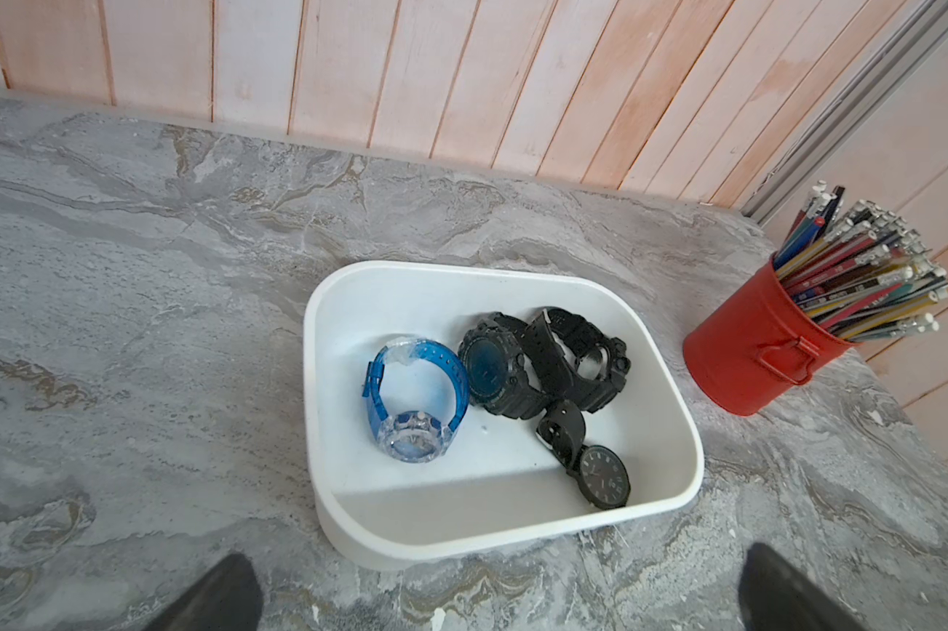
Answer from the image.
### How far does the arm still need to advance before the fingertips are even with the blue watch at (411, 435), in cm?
About 15.0 cm along the axis.

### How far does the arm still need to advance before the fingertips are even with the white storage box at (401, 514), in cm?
About 13.0 cm along the axis.

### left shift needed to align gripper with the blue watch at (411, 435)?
Yes.

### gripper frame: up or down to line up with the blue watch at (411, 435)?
To aim directly at the blue watch at (411, 435), the end effector must shift, in its own frame, down.

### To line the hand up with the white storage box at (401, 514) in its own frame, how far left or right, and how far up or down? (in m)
Move 0.054 m to the left and 0.140 m down.

